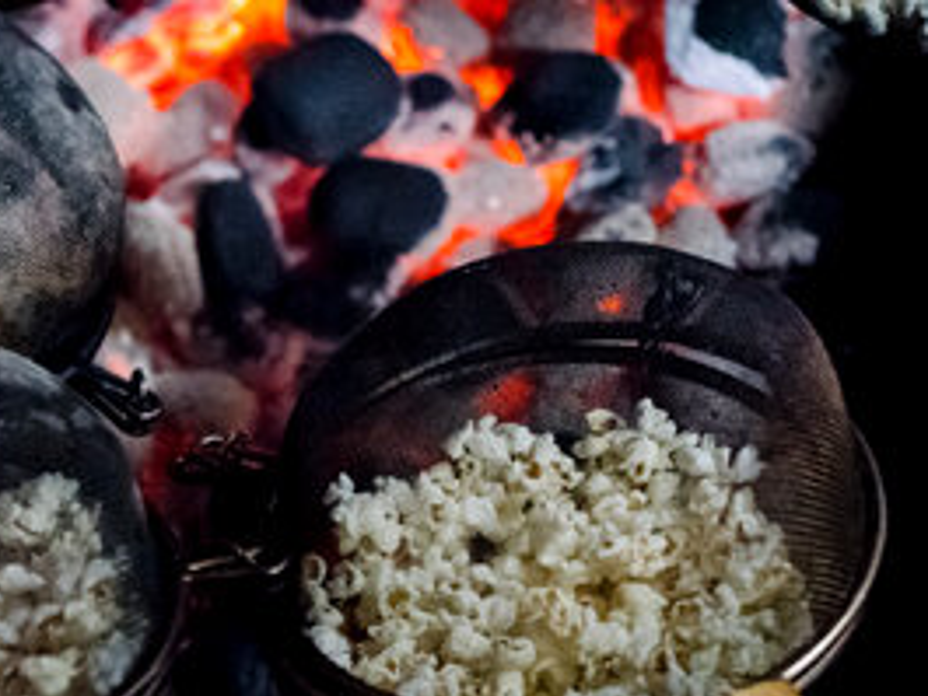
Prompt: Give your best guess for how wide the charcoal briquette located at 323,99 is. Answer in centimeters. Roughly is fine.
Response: My estimate is 6 cm.

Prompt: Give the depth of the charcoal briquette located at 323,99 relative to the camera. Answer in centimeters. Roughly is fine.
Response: 124 cm from the camera.

